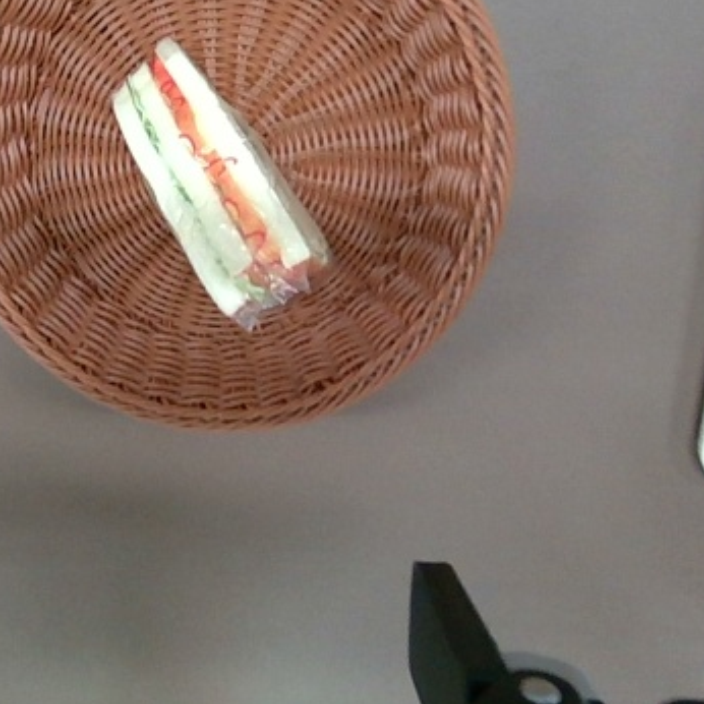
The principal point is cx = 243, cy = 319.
**Estimate the sandwich's position minus the fingertip point, component-wise along the camera axes x right, y up, z backward, in millimeters.**
(2, 112, -192)

